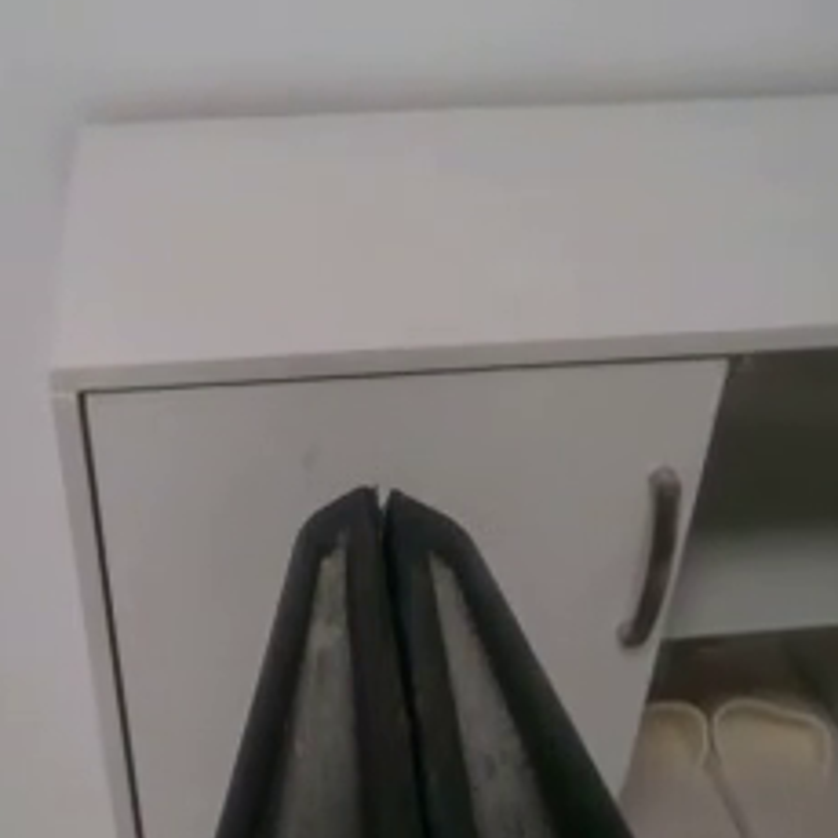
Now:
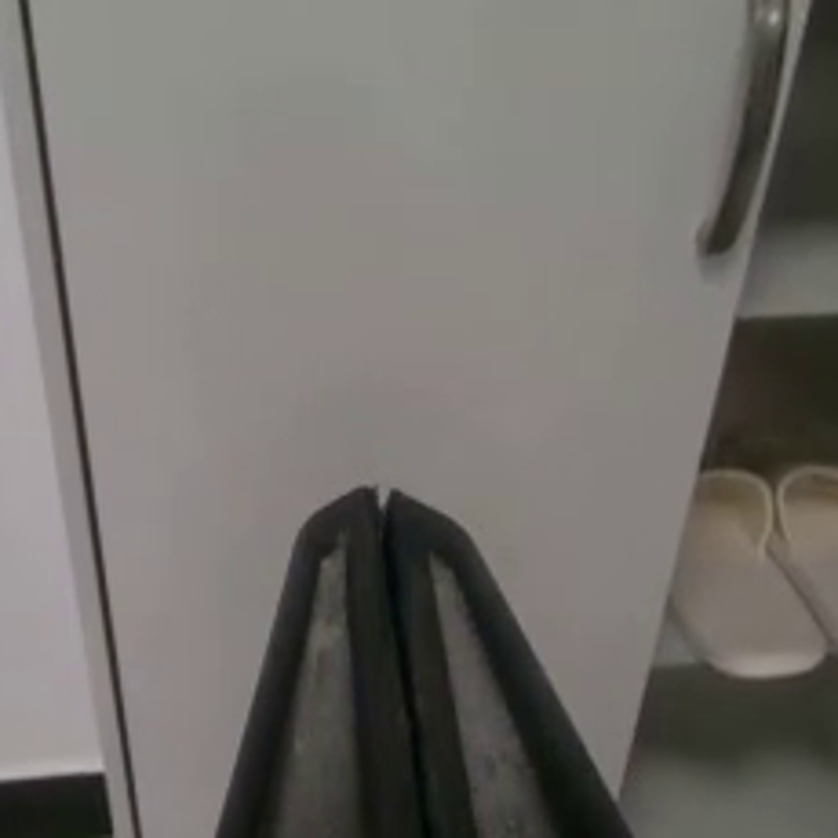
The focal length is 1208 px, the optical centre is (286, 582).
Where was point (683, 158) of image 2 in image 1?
[606, 586]
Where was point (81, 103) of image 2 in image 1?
[138, 578]
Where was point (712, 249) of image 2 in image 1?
[630, 643]
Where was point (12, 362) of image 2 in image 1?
[53, 596]
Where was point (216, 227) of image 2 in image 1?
[240, 648]
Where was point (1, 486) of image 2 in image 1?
[41, 690]
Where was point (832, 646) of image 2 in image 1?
out of view
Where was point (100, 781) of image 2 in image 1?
out of view
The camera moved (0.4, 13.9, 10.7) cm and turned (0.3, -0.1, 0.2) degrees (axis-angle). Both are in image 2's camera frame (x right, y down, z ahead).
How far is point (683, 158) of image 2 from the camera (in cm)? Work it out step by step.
Match in image 1: (606, 586)
Lens distortion: small
Without the rotation = (606, 586) rotated by (-0.3, 0.1, -0.2) degrees = (608, 591)
Disparity in y = 591 - 158 = 433 px
Pixels from centre = 591 - 582 = 9 px
Depth = (focal length · move down - pixels from centre · move ahead) / disparity = (1208 · 13.9 - 9 · 10.7) / 433 = (16791.2 - 96.3) / 433 = 16694.9 / 433 = 38.6 cm
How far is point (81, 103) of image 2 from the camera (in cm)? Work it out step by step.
Match in image 1: (138, 578)
Lens distortion: small
Without the rotation = (138, 578) rotated by (-0.3, 0.1, -0.2) degrees = (140, 585)
Disparity in y = 585 - 103 = 482 px
Pixels from centre = 585 - 582 = 3 px
Depth = (focal length · move down - pixels from centre · move ahead) / disparity = (1208 · 13.9 - 3 · 10.7) / 482 = (16791.2 - 32.1) / 482 = 16759.1 / 482 = 34.8 cm
